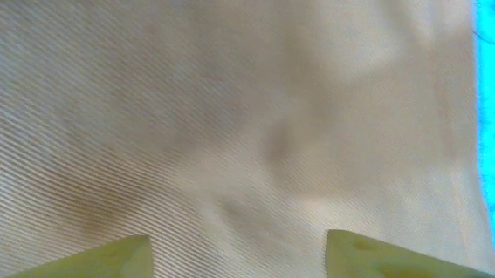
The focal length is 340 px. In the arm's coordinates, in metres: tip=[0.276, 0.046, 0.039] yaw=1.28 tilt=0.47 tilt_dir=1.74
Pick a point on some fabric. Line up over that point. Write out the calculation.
Fabric: pixel (230, 88)
Spot straight below the gripper: (202, 205)
Offset right in the image ≈ 0.011 m
Offset up in the image ≈ 0.040 m
Image right, in the arm's axes = (cos(yaw), sin(yaw)) = (cos(1.28), sin(1.28)) = (0.287, 0.958)
Image up, in the arm's axes = (-sin(yaw), cos(yaw)) = (-0.958, 0.287)
Move = offset right × image right + offset up × image up = 0.011 × (0.287, 0.958) + 0.040 × (-0.958, 0.287) = (-0.035, 0.022) m
New position = tip + move = (0.276, 0.046) + (-0.035, 0.022) = (0.241, 0.068) m
Length of the move = √((-0.035)² + 0.022²) = 0.041 m
Lined up already (within 0.02 m)? 0.041 ≥ 0.02, so no
